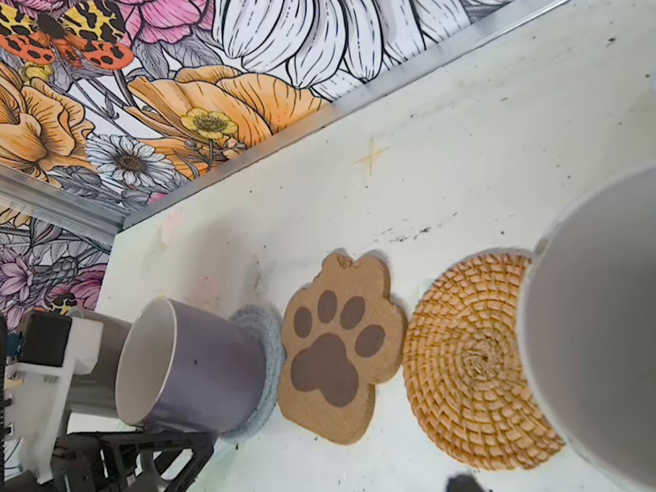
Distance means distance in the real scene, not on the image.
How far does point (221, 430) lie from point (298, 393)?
0.234 feet

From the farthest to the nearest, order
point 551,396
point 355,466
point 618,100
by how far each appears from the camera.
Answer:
point 355,466, point 618,100, point 551,396

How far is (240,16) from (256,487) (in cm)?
35.2

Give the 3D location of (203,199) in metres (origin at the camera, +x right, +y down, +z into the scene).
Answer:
(-0.154, -0.052, 0.581)

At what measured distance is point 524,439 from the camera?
0.25 m

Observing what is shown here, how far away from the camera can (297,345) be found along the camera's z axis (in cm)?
37.7

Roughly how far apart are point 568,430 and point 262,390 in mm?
287

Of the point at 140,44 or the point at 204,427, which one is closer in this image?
the point at 204,427

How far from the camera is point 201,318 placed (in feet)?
1.19

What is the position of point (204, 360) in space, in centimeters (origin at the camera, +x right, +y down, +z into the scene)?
(-8.9, 7.6, 34.4)

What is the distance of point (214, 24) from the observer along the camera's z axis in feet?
1.35

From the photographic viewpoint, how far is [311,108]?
0.51 metres

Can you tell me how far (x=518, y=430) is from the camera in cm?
24.8

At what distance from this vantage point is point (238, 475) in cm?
38.4

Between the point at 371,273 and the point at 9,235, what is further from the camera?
the point at 9,235

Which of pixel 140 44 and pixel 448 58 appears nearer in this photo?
pixel 448 58

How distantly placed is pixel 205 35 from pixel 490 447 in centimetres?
37.2

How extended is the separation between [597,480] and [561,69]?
21.2 cm

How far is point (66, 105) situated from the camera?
0.54m

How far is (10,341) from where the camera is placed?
0.29 metres

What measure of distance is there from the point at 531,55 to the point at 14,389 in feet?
1.23

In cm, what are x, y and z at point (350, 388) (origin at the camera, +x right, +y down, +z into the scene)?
(1.3, 8.8, 32.8)

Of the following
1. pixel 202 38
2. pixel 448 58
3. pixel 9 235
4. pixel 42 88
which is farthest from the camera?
pixel 9 235
